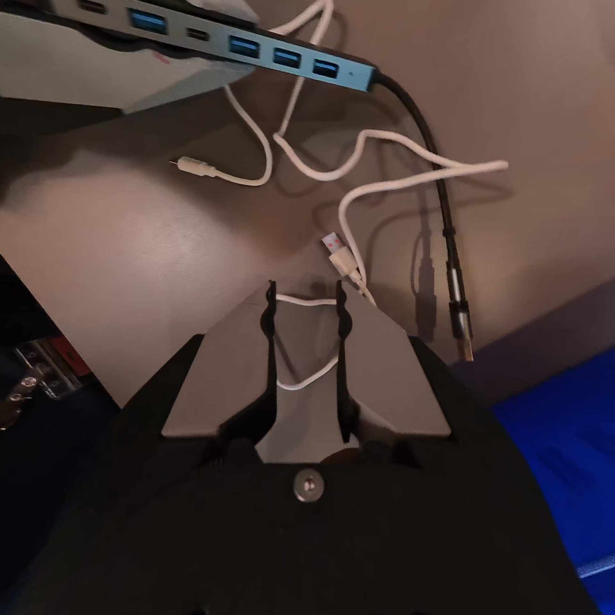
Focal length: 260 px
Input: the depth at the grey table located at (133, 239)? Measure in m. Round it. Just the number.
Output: 0.19
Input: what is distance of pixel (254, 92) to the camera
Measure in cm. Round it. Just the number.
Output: 17
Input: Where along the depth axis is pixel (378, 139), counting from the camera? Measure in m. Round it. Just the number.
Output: 0.17
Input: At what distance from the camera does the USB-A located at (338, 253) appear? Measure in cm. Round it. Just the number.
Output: 17
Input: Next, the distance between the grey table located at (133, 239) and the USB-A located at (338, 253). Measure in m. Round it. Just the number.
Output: 0.15
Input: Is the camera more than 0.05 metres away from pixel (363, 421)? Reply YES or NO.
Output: YES
